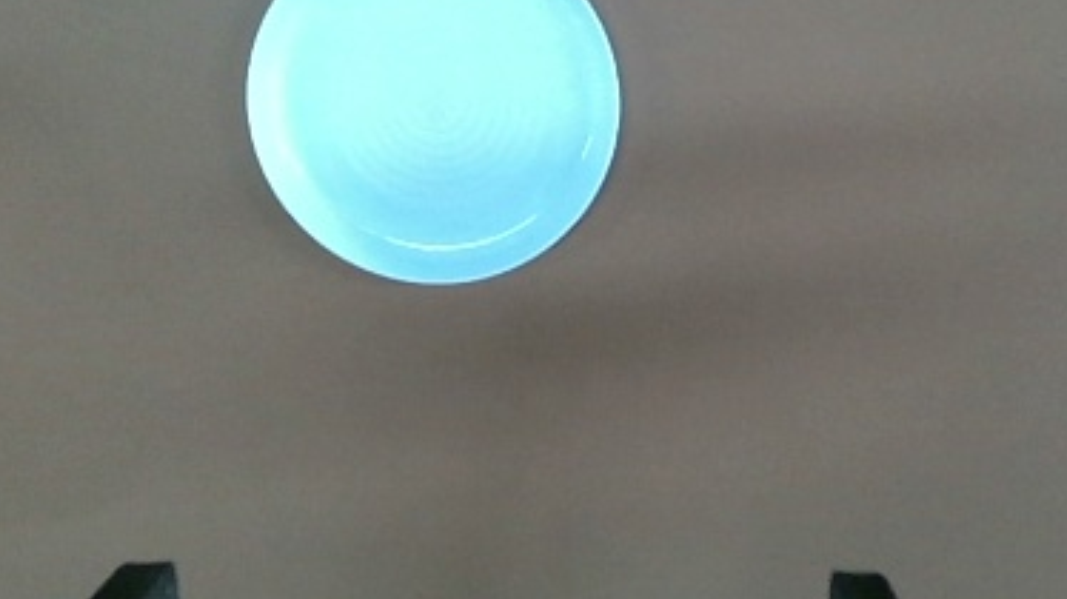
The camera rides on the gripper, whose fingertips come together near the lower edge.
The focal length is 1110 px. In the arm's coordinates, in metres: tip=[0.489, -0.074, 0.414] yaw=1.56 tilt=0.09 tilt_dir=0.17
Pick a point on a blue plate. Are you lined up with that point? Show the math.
Blue plate: at (432, 84)
Where the gripper would land: (546, 148)
Error right in the image ≈ -0.056 m
Error up in the image ≈ 0.034 m
Image right, in the arm's axes = (cos(yaw), sin(yaw)) = (cos(1.56), sin(1.56)) = (0.011, 1.000)
Image up, in the arm's axes = (-sin(yaw), cos(yaw)) = (-1.000, 0.011)
Move = error right × image right + error up × image up = -0.056 × (0.011, 1.000) + 0.034 × (-1.000, 0.011) = (-0.035, -0.056) m
New position = tip + move = (0.489, -0.074) + (-0.035, -0.056) = (0.454, -0.130) m
Length of the move = √((-0.035)² + (-0.056)²) = 0.066 m
Lined up (within 0.02 m)? 0.066 ≥ 0.02, so no
